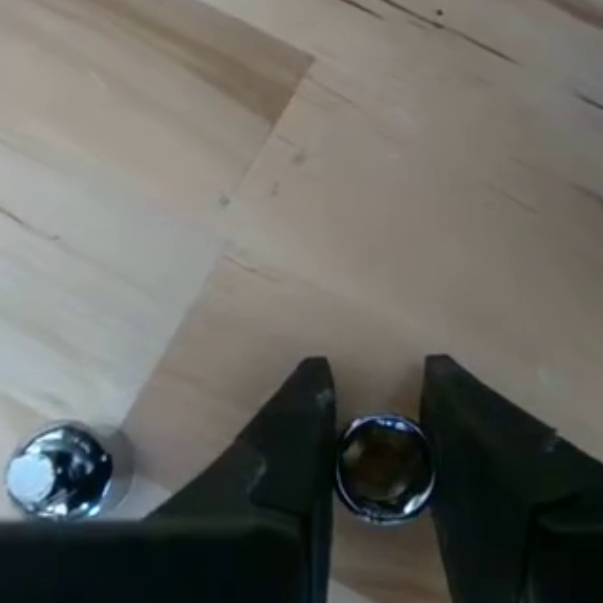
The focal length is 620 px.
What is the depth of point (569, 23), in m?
0.13
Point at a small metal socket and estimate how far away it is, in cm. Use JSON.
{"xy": [385, 459], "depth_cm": 8.7}
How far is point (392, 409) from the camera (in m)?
0.11
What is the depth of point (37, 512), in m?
0.09
